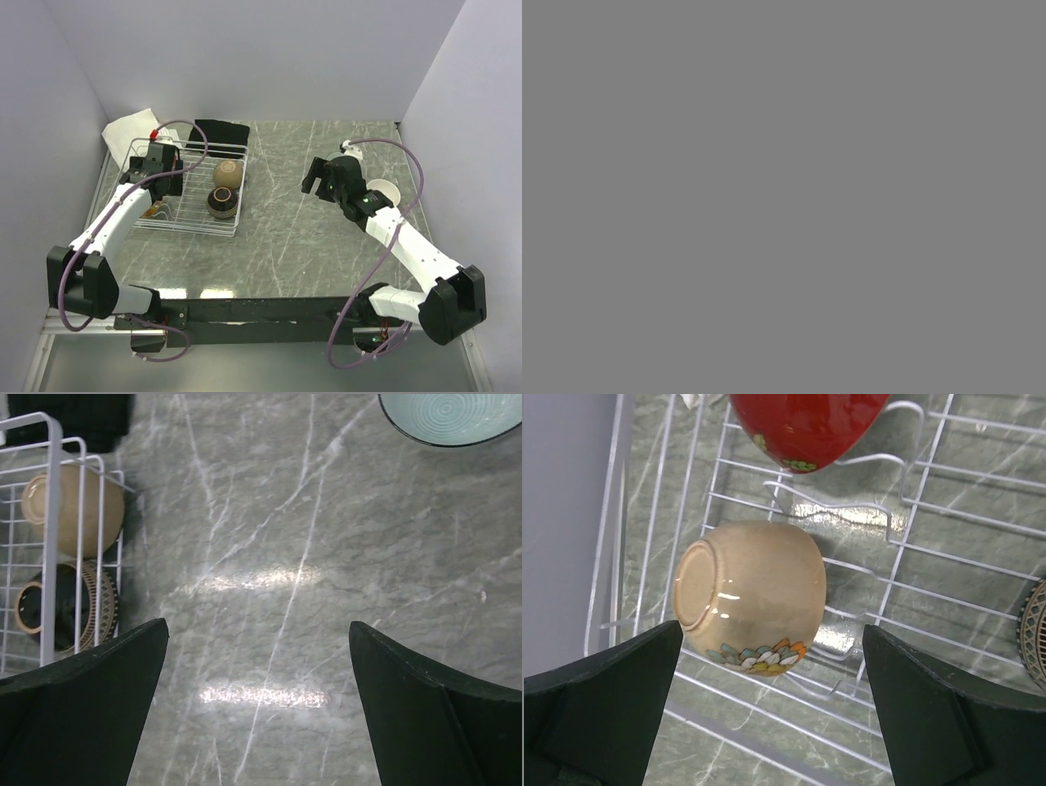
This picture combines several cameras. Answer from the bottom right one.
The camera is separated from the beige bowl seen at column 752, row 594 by one hundred eighty-two millimetres.
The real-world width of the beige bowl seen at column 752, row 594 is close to one hundred two millimetres.
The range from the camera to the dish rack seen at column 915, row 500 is two hundred fifty millimetres.
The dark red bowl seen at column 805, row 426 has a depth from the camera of one hundred seventy-six millimetres.
